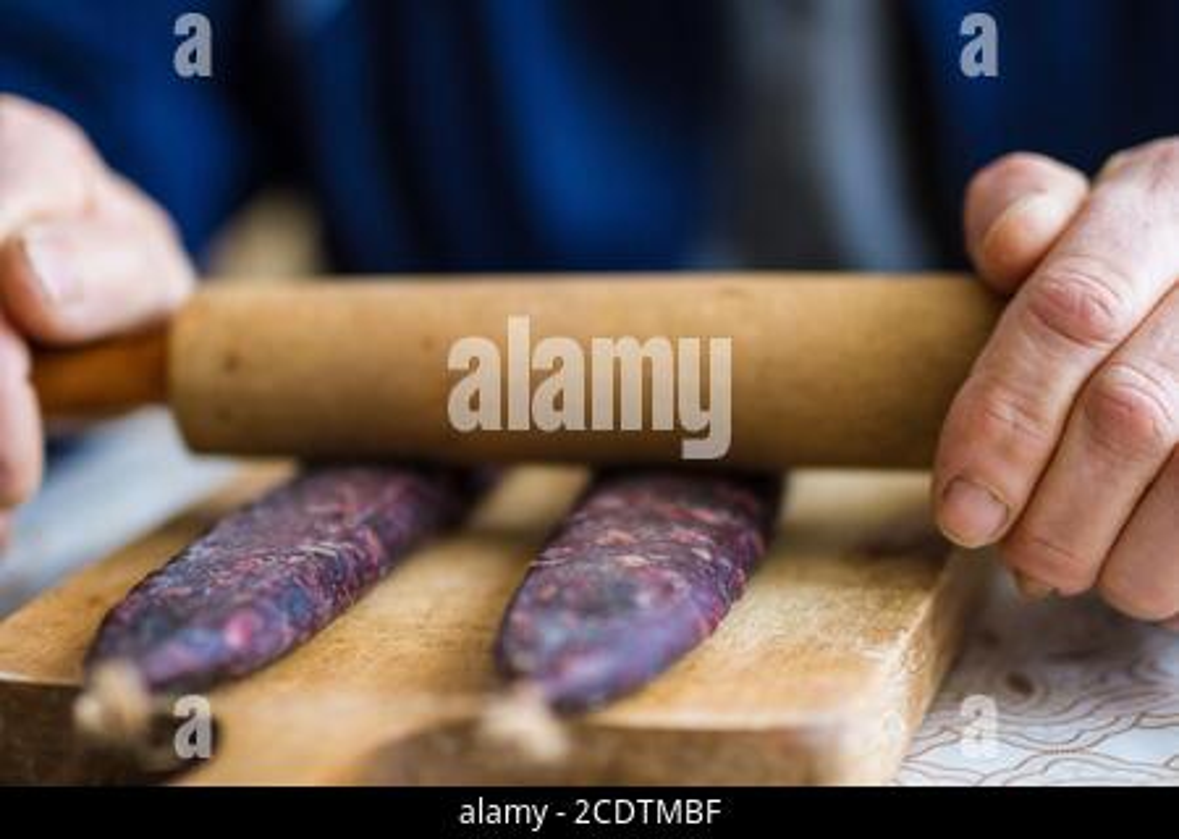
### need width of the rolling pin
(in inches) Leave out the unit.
1.6

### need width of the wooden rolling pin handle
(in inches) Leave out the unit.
0.7

